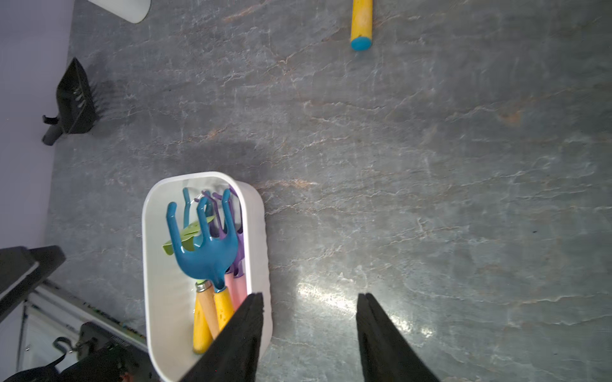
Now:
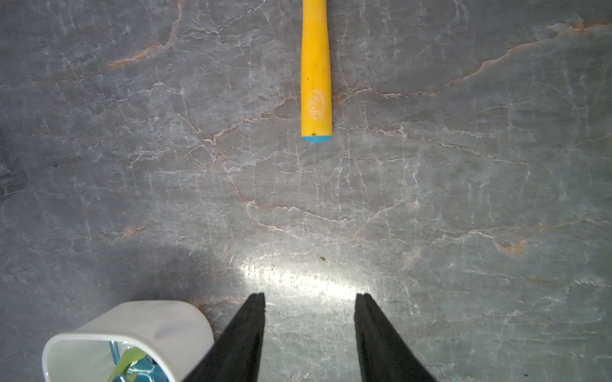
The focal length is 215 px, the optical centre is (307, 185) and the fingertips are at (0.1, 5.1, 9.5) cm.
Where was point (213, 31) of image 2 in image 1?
out of view
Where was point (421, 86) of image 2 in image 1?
[435, 9]
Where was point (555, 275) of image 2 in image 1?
[548, 136]
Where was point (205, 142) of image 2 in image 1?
[279, 62]
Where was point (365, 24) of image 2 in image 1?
out of view
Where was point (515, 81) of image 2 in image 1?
out of view
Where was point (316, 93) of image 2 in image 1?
[363, 10]
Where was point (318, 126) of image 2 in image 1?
[363, 30]
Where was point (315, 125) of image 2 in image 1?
[361, 30]
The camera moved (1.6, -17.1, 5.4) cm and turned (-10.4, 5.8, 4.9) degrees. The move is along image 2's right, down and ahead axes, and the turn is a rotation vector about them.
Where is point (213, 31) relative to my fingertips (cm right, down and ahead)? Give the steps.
Same point in image 1: out of view, so can't triangulate
Depth by eye ~ 19.2 cm
Right of the camera ~ -8.5 cm
Down from the camera ~ -12.9 cm
From the fingertips = (right, down, depth) - fingertips = (-8.5, -12.9, 19.2) - (0.1, 5.1, 9.5) = (-8.6, -18.0, 9.7) cm
Between the fingers? no
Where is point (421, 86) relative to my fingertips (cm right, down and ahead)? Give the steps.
Same point in image 1: (435, 9)
Lens distortion: small, but non-square pixels can throw off triangulation
Depth by eye ~ 16.6 cm
Right of the camera ~ 8.8 cm
Down from the camera ~ -7.2 cm
From the fingertips = (right, down, depth) - fingertips = (8.8, -7.2, 16.6) - (0.1, 5.1, 9.5) = (8.7, -12.3, 7.1) cm
Between the fingers? no
